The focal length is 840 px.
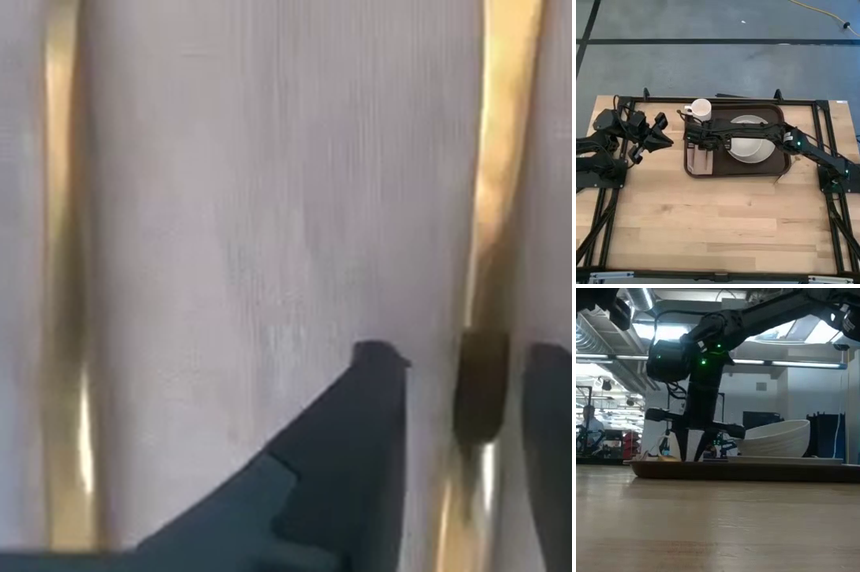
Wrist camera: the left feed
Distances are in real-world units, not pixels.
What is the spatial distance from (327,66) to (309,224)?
22 millimetres

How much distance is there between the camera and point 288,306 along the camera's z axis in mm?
119

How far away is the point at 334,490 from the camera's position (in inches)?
2.65

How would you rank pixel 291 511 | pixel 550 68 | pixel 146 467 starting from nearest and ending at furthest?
1. pixel 291 511
2. pixel 550 68
3. pixel 146 467

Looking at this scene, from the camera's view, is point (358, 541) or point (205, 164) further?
point (205, 164)

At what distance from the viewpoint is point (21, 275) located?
0.132 metres

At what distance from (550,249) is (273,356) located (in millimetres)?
42

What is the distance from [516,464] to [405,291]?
28 millimetres

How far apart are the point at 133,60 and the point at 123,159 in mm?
14

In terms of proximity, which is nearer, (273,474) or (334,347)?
(273,474)

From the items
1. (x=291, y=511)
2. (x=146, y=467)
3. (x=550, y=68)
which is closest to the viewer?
(x=291, y=511)

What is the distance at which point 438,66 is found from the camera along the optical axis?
10.7 centimetres

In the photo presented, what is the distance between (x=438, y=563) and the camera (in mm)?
117

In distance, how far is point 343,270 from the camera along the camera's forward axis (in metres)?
0.116

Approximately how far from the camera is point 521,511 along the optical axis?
0.372ft

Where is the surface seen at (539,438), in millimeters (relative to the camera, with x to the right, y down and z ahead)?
(28, 17, 90)

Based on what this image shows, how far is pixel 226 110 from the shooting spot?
0.117 meters

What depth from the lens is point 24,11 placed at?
0.124 metres

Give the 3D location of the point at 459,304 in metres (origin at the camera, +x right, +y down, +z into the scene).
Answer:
(0.024, 0.002, 0.111)

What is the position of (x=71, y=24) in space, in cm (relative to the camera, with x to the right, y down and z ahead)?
(-3.0, -3.8, 12.2)

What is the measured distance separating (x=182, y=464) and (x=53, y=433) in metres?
0.022

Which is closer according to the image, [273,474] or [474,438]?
[273,474]

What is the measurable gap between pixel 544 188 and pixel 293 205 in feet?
0.113
